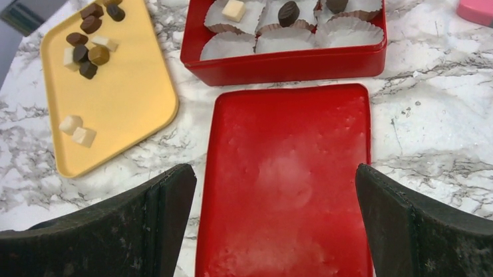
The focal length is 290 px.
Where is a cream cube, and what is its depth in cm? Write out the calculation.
Pixel: (233, 9)
Edge pixels: (229, 19), (239, 0)
Size in the image = sqrt((239 - 229)^2 + (19 - 0)^2) = 21 px
Actual size: about 3.2 cm
Depth = focal length * actual size / size in the image = 290 * 3.2 / 21 = 44.2 cm
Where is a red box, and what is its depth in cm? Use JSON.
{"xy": [355, 61], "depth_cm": 32.1}
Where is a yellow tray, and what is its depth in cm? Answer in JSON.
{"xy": [124, 102], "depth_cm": 44.8}
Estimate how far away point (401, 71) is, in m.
0.34
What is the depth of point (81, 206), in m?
0.42
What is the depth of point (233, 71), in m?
0.36
